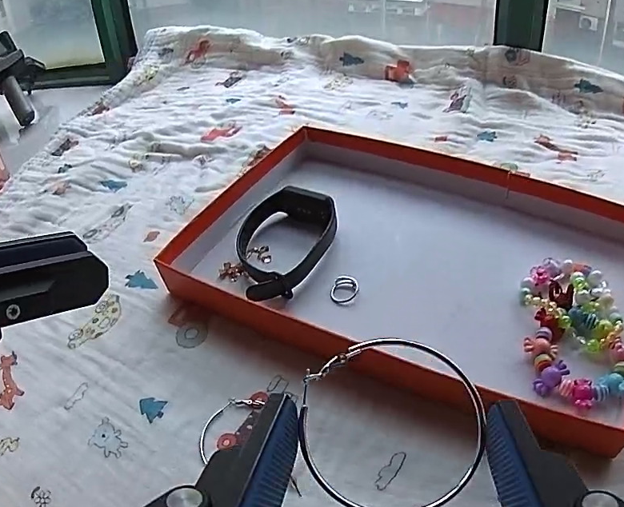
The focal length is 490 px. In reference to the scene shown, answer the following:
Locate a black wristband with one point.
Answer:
(292, 224)

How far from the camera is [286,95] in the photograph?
53.3cm

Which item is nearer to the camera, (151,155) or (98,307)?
(98,307)

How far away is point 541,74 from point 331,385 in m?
0.414

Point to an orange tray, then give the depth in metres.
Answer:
(226, 297), 0.287 metres

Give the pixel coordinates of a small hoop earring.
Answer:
[226,424]

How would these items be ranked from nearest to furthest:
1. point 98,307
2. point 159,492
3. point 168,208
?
point 159,492
point 98,307
point 168,208

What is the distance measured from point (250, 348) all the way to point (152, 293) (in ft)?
0.307

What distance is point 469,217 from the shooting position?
35.2 centimetres

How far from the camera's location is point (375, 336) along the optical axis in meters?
0.282

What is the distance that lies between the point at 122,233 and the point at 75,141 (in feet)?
0.755

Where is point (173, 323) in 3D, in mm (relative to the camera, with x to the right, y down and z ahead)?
(-92, 45, 312)

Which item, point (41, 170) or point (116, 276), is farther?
point (41, 170)

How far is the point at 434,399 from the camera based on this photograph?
241mm

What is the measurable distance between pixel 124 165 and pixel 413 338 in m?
0.351

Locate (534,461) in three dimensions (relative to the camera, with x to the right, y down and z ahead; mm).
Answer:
(43, 41, 84)

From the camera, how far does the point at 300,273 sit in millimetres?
313

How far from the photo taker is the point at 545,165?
0.392 meters

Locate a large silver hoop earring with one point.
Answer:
(464, 379)

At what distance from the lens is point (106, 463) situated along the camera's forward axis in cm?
23.8

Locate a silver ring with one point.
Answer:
[345,289]

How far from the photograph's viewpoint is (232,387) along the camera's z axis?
0.269 meters
